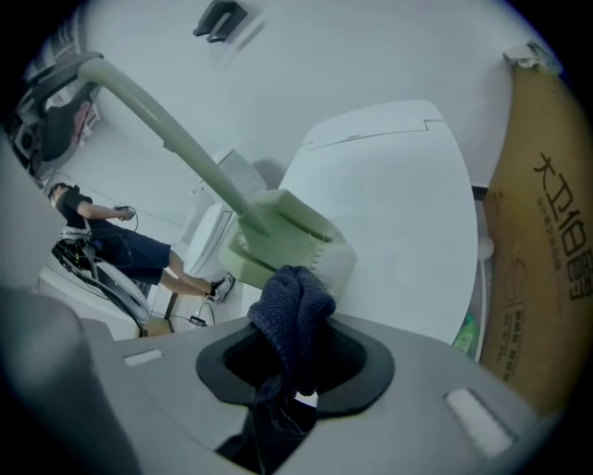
Input: closer to camera: the surface at x=190, y=220 or the surface at x=380, y=200?
Output: surface at x=380, y=200
Input: How far from the camera would you say the surface at x=253, y=247 is, in cm?
Output: 12.2
Input: What's the straight distance from the surface at x=190, y=220 over to the surface at x=380, y=200, in cm?
Output: 180.9
